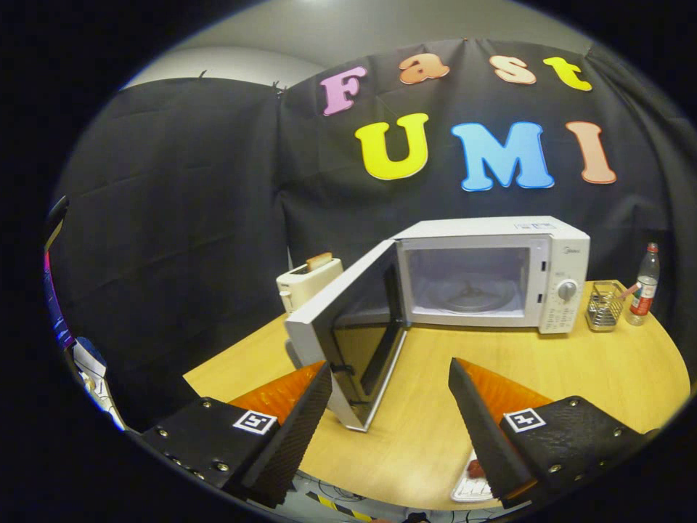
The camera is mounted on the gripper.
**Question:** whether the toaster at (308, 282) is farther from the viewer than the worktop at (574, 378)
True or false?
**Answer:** True

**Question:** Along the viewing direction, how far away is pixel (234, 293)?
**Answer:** 0.916 m

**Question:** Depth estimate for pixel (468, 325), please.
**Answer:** 0.456 m

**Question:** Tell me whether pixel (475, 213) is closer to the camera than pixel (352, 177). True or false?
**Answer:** True

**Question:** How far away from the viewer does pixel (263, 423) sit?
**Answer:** 0.066 m

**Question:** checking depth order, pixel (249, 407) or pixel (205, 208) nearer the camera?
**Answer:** Pixel (249, 407)

